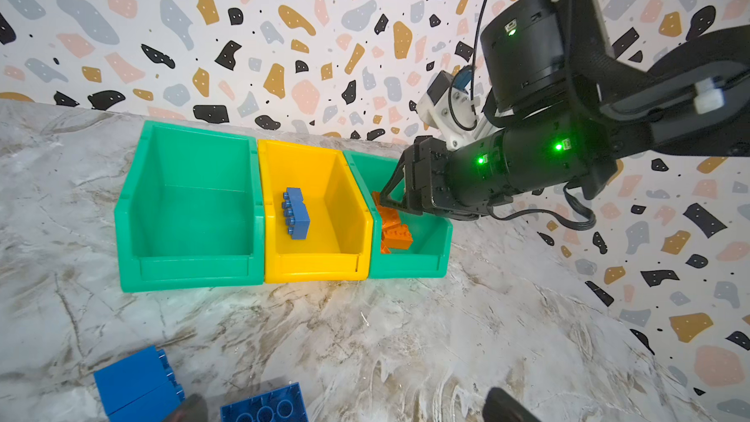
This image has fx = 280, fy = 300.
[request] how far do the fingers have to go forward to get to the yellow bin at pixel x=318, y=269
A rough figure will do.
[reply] 20cm in the pointing direction.
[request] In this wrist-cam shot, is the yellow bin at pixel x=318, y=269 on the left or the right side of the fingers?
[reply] Confirmed: left.
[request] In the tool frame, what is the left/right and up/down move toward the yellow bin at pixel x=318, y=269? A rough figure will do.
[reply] Shift 3cm left and 7cm down.
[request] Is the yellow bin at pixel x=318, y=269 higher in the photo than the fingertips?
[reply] Yes.
